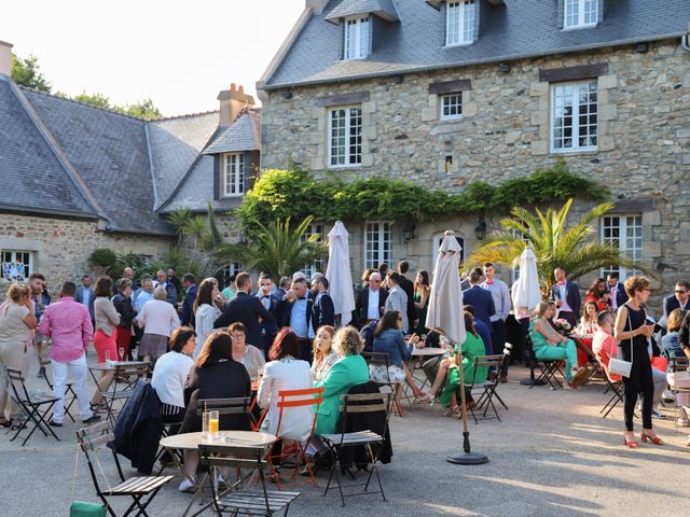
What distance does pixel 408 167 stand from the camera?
712 inches

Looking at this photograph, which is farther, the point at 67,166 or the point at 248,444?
the point at 67,166

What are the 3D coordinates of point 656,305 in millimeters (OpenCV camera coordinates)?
(6043, 911, 15312)

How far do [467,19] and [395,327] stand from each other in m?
10.6

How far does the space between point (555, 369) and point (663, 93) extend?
6.44 metres

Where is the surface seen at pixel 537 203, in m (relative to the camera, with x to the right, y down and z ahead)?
(4.06, -1.17, 16.62)

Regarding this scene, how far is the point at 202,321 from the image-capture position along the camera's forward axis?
1005cm

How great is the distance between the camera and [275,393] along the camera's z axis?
6793mm

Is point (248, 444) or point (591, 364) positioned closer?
point (248, 444)

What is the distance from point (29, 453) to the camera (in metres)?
7.66

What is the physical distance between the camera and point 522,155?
16844mm

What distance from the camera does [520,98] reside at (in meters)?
16.9

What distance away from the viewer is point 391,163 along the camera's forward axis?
59.9 feet

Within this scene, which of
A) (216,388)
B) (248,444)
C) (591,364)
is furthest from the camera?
(591,364)

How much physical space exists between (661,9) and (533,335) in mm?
8238

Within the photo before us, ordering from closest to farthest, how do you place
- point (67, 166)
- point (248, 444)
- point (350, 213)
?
point (248, 444) < point (350, 213) < point (67, 166)

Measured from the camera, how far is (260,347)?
10125 mm

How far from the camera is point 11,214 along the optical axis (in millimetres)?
18844

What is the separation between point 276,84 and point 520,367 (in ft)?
31.4

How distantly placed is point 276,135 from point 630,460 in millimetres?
13986

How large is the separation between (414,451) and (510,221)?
855 cm

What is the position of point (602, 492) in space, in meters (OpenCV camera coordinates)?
(2.09, 1.91, 6.41)

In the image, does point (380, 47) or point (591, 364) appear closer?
point (591, 364)
